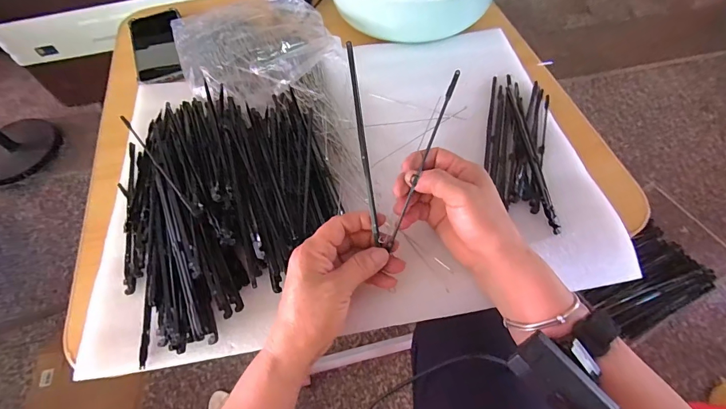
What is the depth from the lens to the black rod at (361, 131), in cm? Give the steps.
Opposite edges: (347, 41), (378, 246)
Real span across the line of sight ≈ 17.3 cm
Apparent span = √((378 − 347)² + (246 − 41)²) = 207 px
Focal length ≈ 370 px
Distance = focal length × real span ÷ apparent span = 370 × 17.3 ÷ 207 = 30.9 cm
